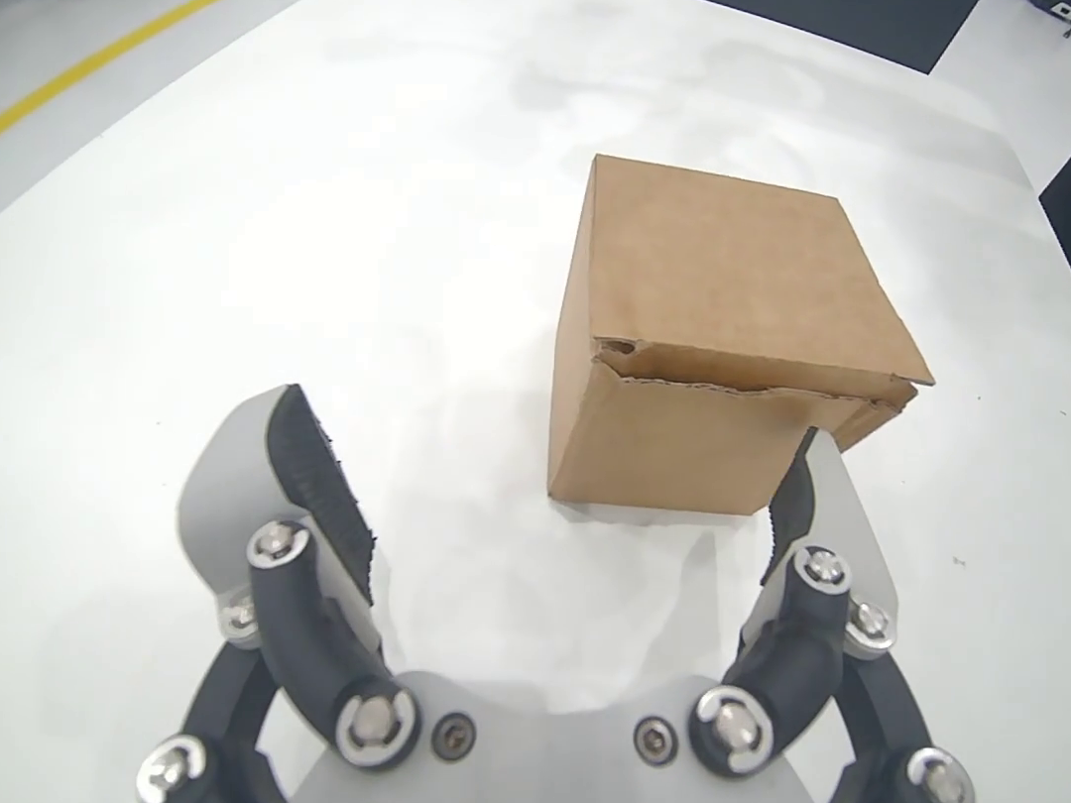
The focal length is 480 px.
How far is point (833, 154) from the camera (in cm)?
32.4
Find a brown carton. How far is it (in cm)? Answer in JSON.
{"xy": [726, 315], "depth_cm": 11.3}
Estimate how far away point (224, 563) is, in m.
0.08
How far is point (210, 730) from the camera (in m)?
0.07
